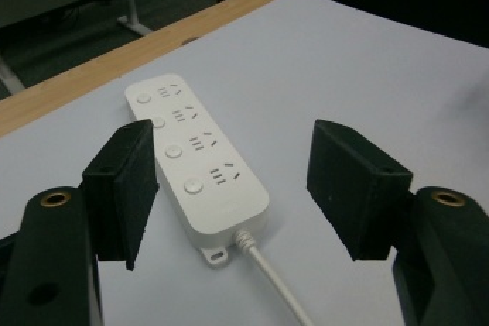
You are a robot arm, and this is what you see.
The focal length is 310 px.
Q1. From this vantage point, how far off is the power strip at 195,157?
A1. Approx. 0.271 meters.

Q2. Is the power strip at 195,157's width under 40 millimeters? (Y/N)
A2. N.

